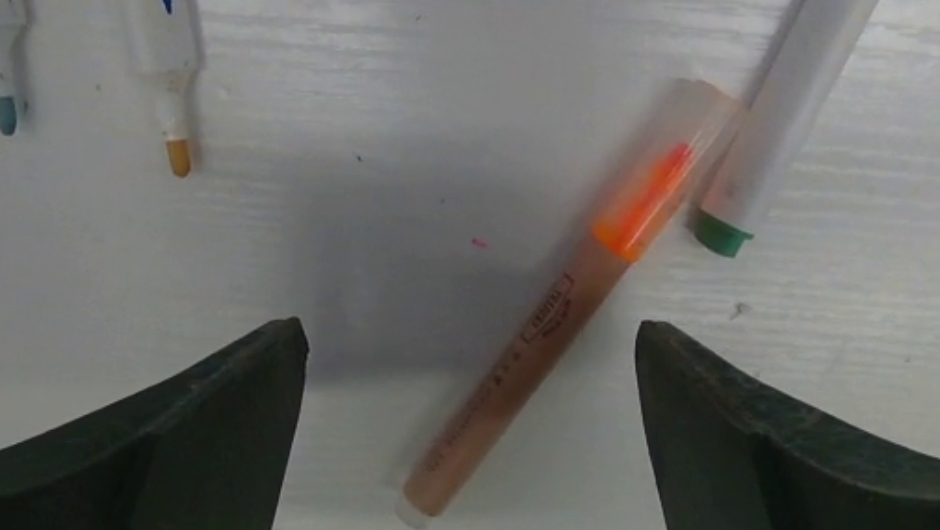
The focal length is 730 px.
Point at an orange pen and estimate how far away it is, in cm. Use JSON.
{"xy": [521, 374], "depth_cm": 16.3}
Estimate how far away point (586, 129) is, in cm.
15.2
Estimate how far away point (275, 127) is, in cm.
14.9
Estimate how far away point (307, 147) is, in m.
0.151
